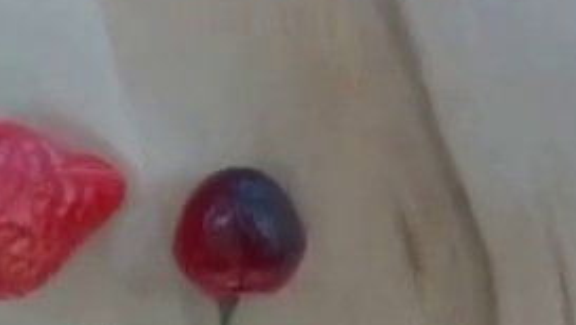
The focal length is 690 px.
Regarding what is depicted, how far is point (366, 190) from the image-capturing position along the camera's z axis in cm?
12.8

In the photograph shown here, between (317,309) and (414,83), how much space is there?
4.5cm

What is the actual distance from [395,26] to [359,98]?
0.014 metres

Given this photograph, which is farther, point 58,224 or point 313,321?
point 313,321

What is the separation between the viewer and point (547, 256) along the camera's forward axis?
4.99 inches

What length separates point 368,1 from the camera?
126mm

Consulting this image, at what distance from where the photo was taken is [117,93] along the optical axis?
5.07 inches

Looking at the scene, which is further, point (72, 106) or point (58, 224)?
point (72, 106)

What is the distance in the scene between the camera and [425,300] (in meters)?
0.128

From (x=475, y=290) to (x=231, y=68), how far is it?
6.0 centimetres

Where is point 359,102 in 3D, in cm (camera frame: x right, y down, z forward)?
(1.2, -1.0, 12.7)

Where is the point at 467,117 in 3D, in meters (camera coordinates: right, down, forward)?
(0.031, -0.008, 0.126)

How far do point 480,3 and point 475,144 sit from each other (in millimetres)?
24

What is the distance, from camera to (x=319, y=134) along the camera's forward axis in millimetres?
127

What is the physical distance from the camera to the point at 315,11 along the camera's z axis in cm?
12.6

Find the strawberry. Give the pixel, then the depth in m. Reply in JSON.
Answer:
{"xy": [20, 207], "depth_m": 0.106}

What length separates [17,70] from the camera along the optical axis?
0.129 metres

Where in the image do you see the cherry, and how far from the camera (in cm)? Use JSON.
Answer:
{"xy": [241, 233], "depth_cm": 11.1}
